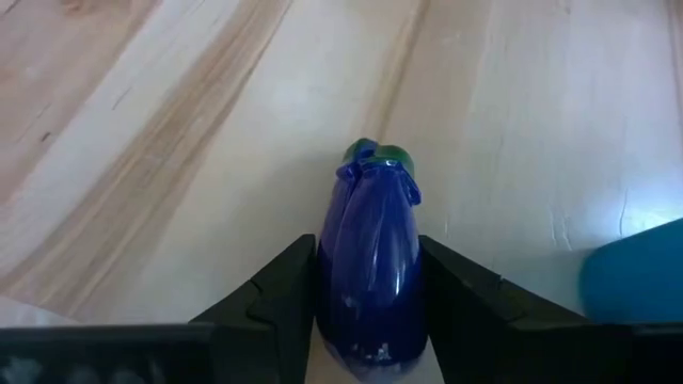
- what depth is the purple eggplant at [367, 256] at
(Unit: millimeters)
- 85mm
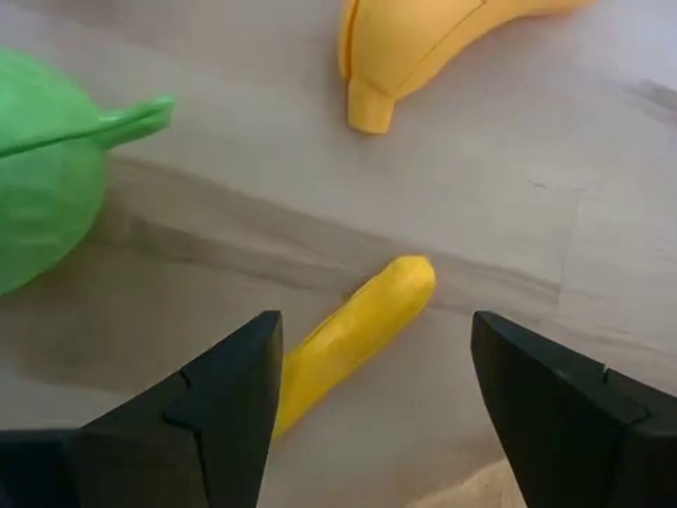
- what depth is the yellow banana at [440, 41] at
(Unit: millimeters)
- 120mm
